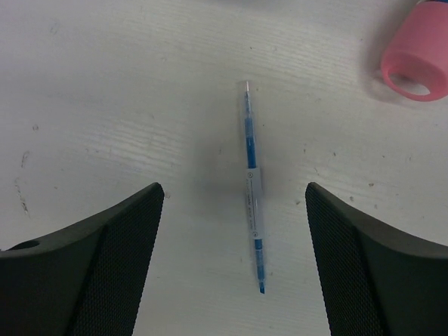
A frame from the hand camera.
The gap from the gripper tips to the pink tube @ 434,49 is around 127 millimeters.
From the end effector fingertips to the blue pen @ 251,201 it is 50 millimeters.
